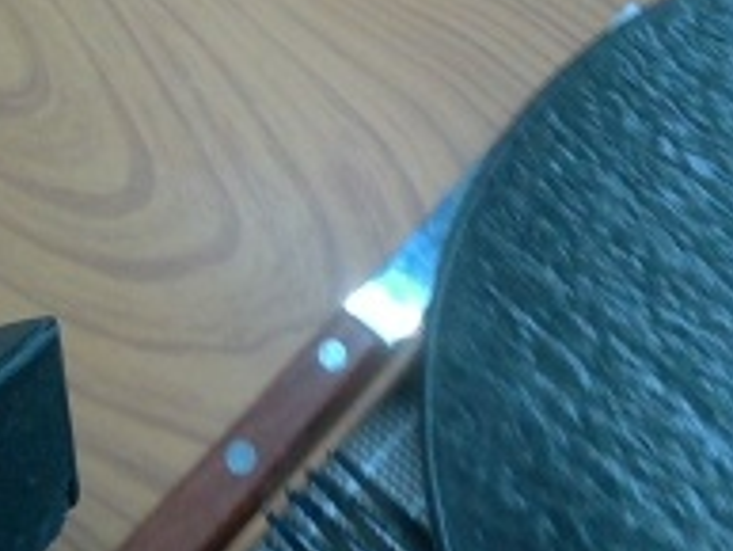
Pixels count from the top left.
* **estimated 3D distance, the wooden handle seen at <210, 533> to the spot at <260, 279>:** 5.8 centimeters
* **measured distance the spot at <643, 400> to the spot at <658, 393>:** 0.3 centimeters
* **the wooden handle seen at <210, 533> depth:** 15.7 centimeters
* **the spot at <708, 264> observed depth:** 16.1 centimeters
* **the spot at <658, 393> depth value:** 15.2 centimeters
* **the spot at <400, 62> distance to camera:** 20.9 centimeters
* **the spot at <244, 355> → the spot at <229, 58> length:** 8.2 centimeters
